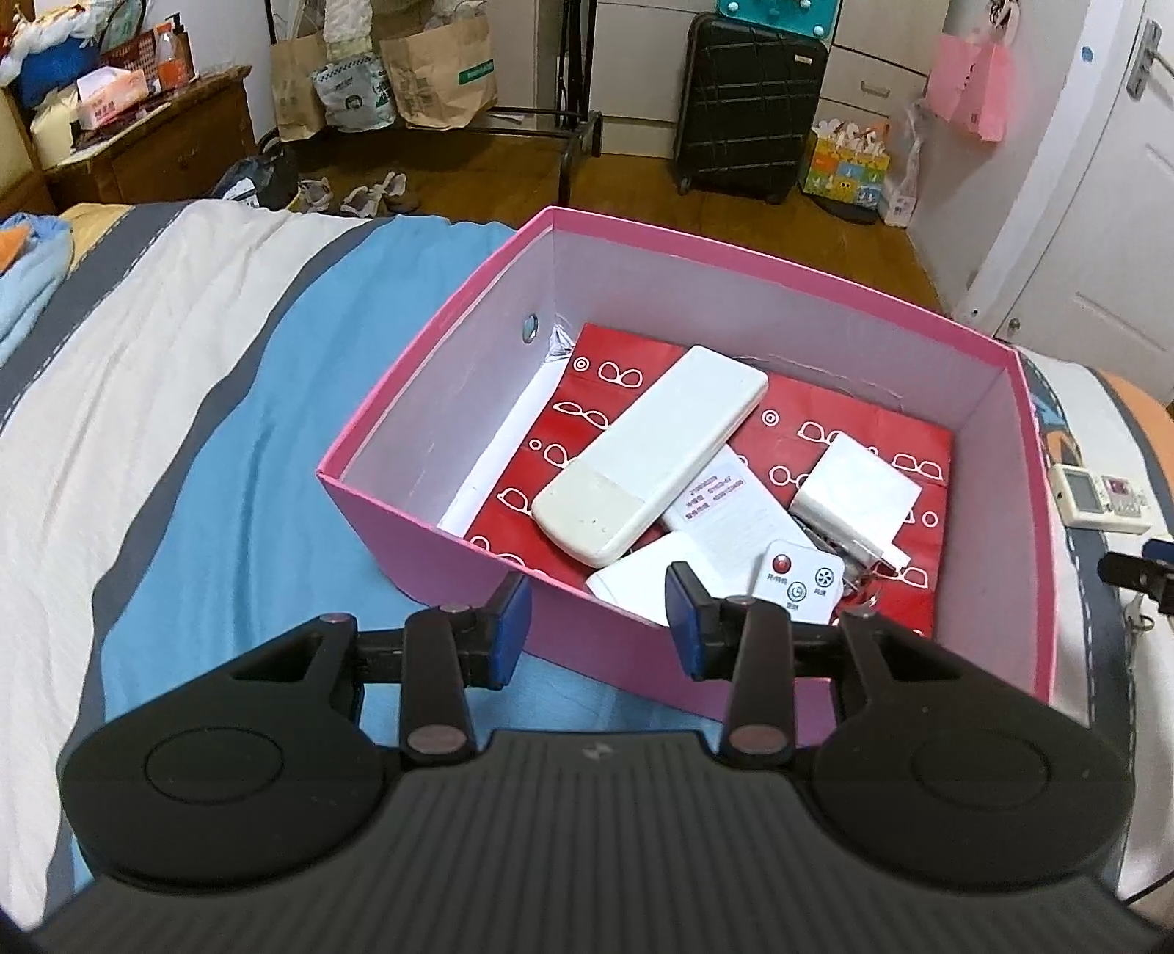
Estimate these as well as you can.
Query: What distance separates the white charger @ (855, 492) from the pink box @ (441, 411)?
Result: around 20.8 cm
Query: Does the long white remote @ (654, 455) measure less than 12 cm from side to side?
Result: yes
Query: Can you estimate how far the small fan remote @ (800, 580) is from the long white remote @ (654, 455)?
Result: around 9.3 cm
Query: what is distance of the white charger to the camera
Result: around 25.4 cm
